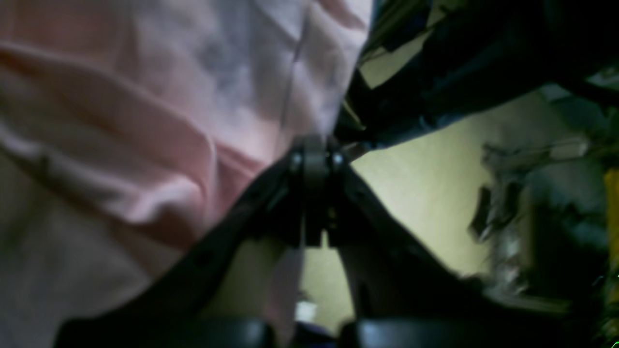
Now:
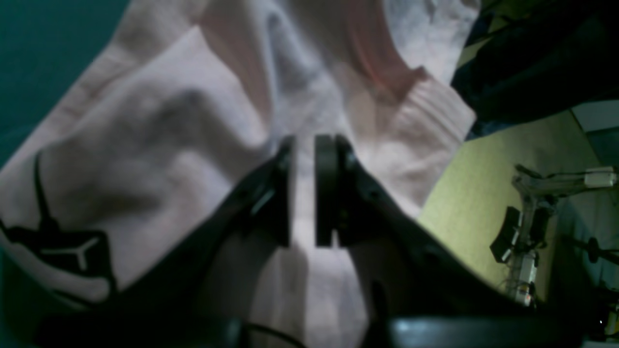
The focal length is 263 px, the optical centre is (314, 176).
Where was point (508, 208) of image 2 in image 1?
[480, 188]
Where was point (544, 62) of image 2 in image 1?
[486, 50]
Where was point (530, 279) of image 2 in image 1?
[509, 256]
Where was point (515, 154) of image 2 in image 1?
[481, 134]
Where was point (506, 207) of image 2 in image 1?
[478, 187]
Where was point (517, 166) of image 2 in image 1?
[484, 145]
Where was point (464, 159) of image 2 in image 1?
[432, 146]
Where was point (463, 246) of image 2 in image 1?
[441, 234]
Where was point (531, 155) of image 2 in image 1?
[496, 132]
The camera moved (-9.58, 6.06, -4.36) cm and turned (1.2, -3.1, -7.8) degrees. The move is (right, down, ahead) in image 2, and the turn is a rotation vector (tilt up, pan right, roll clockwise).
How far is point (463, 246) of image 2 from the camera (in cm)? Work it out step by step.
In image 1: (441, 234)
Lens distortion: small
Without the rotation = (441, 234) rotated by (-1.2, 3.1, 7.8) degrees = (450, 260)
Parallax in y = 260 - 246 = 14 px
Pixels from centre = 260 - 176 = 84 px
Depth = (focal length * move down - pixels from centre * move ahead) / parallax = (263 * 6.06 - 84 * (-4.36)) / 14 = (1593.78 - (-366.24)) / 14 = 1960.02 / 14 = 140.0 cm
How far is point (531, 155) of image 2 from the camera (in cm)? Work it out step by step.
In image 1: (496, 132)
Lens distortion: small
Without the rotation = (496, 132) rotated by (-1.2, 3.1, 7.8) degrees = (522, 163)
Parallax in x = 522 - 531 = -9 px, too small to triangulate
Estimated depth: about 185.4 cm
